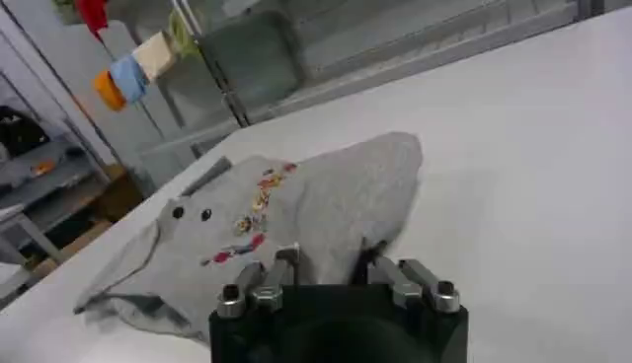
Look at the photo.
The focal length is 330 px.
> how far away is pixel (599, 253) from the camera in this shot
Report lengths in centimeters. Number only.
18
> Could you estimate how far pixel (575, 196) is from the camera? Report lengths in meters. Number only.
0.22
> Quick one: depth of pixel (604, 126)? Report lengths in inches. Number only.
10
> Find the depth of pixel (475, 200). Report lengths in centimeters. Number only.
26
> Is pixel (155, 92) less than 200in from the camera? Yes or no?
Yes
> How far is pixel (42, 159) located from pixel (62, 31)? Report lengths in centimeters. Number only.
112
